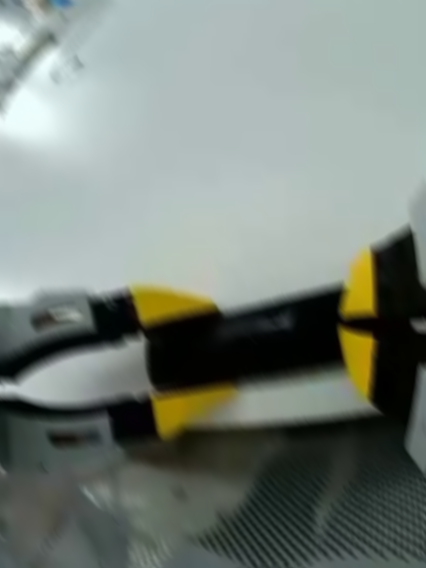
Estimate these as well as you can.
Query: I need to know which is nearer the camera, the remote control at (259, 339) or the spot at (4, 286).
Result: the remote control at (259, 339)
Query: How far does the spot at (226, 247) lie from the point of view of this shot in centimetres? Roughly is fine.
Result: 18cm
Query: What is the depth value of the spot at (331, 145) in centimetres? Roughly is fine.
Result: 16cm
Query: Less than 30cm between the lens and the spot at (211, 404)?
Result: yep
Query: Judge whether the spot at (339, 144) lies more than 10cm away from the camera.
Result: yep
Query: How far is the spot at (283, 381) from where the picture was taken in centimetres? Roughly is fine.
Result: 15cm
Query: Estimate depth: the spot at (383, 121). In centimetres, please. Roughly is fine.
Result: 15cm
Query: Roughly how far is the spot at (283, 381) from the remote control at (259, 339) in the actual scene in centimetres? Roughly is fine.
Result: 3cm
